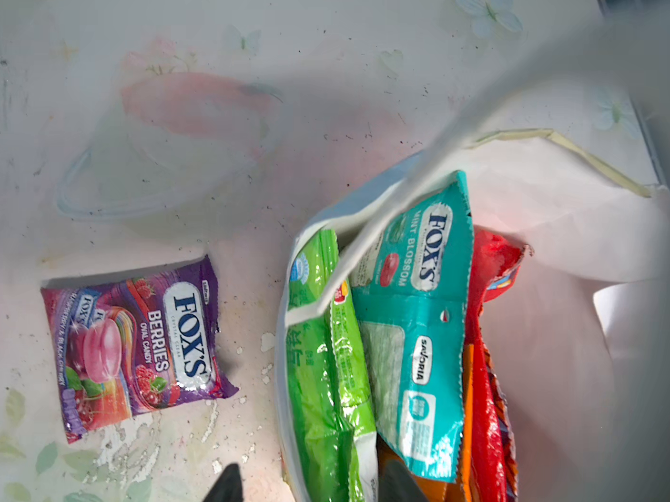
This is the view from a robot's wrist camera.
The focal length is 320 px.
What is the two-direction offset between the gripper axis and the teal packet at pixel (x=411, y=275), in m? 0.046 m to the right, 0.024 m up
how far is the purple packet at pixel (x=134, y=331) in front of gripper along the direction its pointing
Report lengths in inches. approx. 7.3 in
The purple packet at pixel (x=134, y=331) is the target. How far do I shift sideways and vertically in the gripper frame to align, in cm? 16.6 cm to the left, 8.2 cm down
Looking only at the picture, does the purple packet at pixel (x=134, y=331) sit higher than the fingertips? yes
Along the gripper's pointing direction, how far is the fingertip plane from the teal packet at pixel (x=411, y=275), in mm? approx. 73 mm
